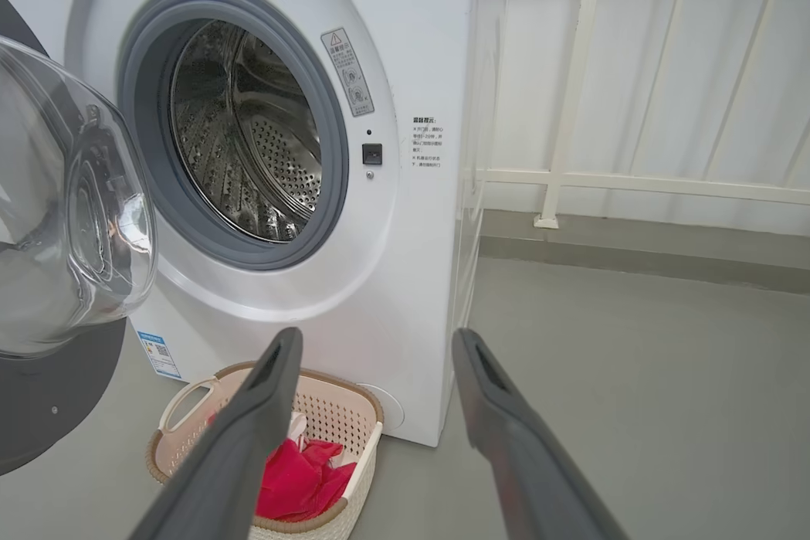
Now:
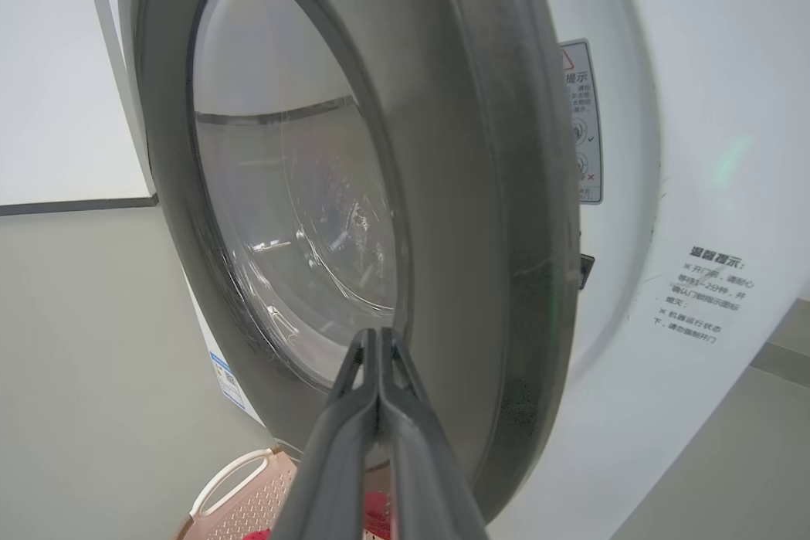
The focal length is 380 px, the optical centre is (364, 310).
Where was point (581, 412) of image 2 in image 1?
[357, 261]
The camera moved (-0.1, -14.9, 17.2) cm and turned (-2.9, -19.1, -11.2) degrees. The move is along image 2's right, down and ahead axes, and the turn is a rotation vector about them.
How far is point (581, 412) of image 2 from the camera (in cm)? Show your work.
Match in image 1: (357, 261)
Lens distortion: small
Corrected for the turn = (357, 261) rotated by (2.9, 19.1, 11.2) degrees = (500, 250)
Parallax in y = 250 - 412 = -162 px
Pixels from centre = 250 - 310 = -60 px
Depth = (focal length * move down - pixels from centre * move ahead) / parallax = (380 * (-14.9) - (-60) * 17.2) / (-162) = (-5662 - (-1032)) / (-162) = -4630 / (-162) = 28.6 cm
